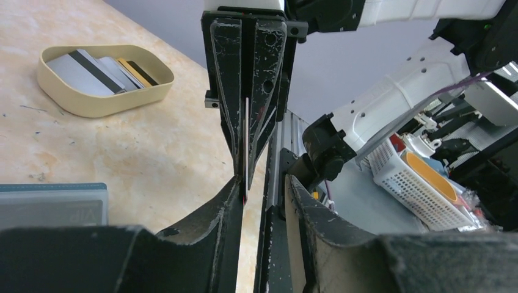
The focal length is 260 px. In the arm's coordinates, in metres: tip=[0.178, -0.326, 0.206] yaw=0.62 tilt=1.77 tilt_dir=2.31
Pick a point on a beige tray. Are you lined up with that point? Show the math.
Beige tray: at (88, 106)
Spot straight below the gripper: below the image
Offset right in the image ≈ -0.160 m
Offset up in the image ≈ 0.187 m
Image right, in the arm's axes = (cos(yaw), sin(yaw)) = (cos(0.62), sin(0.62)) = (0.814, 0.581)
Image up, in the arm's axes = (-sin(yaw), cos(yaw)) = (-0.581, 0.814)
Move = offset right × image right + offset up × image up = -0.160 × (0.814, 0.581) + 0.187 × (-0.581, 0.814) = (-0.239, 0.059) m
Target = tip + move = (0.178, -0.326) + (-0.239, 0.059) = (-0.061, -0.267) m
Length of the move = √((-0.239)² + 0.059²) = 0.246 m
Lined up (within 0.02 m)? 0.246 ≥ 0.02, so no
